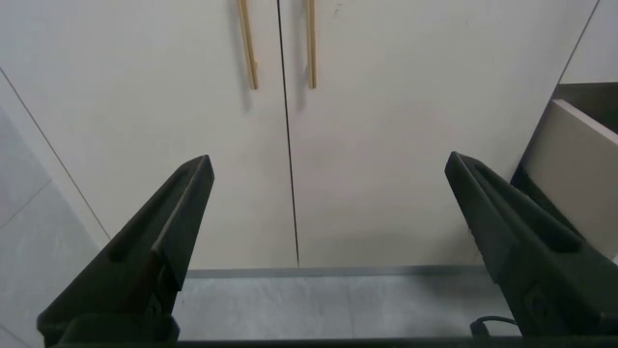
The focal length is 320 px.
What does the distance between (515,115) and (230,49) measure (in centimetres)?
44.1

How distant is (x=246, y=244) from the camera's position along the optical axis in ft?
2.206

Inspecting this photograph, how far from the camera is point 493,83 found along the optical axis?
45.2 centimetres

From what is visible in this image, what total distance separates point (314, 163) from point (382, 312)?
0.432 m

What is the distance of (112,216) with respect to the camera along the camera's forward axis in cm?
61.9

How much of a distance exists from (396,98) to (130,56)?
37.7cm

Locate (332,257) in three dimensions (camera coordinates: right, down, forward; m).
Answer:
(0.062, 0.178, 0.704)

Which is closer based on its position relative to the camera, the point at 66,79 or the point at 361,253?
the point at 66,79

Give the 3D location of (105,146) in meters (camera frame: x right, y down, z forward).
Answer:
(-0.329, -0.052, 0.517)

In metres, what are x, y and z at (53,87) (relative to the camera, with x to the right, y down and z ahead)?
(-0.365, -0.132, 0.453)

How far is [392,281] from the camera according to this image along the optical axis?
797mm

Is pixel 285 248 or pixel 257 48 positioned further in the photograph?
pixel 285 248

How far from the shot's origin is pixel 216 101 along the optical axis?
466 mm

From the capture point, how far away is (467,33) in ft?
1.337

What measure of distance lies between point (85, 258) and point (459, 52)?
78.5 centimetres

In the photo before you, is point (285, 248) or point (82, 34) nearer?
point (82, 34)

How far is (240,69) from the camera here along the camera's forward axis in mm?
436

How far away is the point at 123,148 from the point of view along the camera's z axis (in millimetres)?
519

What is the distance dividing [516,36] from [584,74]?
0.443 feet

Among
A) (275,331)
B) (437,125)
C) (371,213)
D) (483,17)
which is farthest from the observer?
(275,331)

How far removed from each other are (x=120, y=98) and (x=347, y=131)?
34.5 centimetres

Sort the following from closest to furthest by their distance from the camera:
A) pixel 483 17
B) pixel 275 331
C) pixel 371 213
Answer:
pixel 483 17, pixel 371 213, pixel 275 331

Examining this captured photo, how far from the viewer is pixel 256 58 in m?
0.427
